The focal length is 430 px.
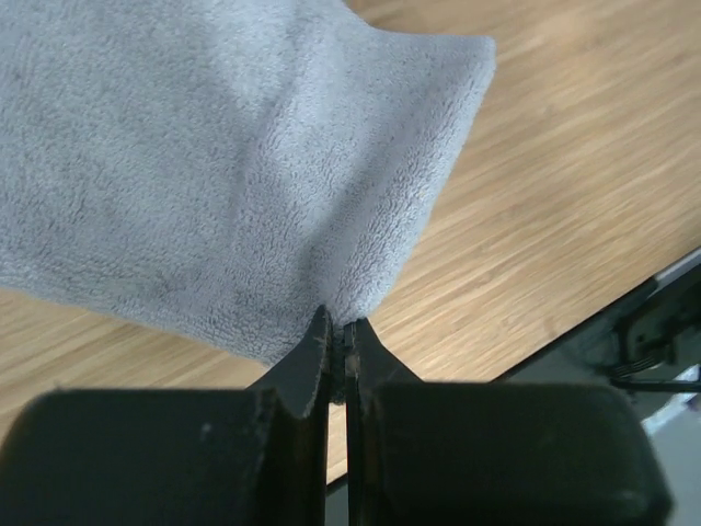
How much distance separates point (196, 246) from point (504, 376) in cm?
19.1

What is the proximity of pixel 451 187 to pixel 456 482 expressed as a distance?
0.618 feet

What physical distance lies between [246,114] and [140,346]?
100mm

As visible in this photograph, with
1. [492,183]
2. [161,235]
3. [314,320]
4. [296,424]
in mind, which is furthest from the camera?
[492,183]

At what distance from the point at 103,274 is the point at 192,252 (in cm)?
3.1

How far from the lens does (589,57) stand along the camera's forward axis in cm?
21.6

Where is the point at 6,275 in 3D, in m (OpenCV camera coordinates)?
(-0.114, 0.003, 0.141)

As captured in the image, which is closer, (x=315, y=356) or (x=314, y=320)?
(x=315, y=356)

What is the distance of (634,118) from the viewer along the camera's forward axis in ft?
0.78

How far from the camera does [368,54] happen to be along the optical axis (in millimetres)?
156

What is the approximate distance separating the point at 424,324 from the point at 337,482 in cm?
12.8

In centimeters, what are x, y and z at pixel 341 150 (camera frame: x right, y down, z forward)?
(-0.4, -4.0, 15.0)

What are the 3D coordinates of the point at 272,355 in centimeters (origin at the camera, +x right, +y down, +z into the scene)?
(-2.8, 3.1, 15.0)

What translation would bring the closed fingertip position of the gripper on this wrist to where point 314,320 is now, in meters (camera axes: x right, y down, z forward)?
(-0.008, -0.002, -0.021)

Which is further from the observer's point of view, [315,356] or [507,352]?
[507,352]

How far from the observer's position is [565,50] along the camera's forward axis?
8.24 inches

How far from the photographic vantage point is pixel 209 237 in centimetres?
15.3

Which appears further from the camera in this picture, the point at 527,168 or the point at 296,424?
the point at 527,168

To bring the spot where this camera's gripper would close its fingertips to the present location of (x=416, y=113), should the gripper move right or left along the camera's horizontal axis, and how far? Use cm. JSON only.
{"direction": "right", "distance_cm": 2.5}

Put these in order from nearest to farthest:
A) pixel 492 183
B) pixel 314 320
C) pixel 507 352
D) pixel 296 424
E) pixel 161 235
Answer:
pixel 296 424
pixel 314 320
pixel 161 235
pixel 492 183
pixel 507 352

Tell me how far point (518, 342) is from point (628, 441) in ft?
0.77

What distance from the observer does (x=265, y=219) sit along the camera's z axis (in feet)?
0.49

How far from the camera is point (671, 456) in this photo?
353 mm

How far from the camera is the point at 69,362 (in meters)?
0.16

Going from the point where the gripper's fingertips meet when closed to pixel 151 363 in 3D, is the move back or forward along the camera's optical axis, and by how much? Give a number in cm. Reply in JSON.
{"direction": "forward", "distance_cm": 2.5}

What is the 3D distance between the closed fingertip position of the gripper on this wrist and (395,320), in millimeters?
70

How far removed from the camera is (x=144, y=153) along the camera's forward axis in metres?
0.15
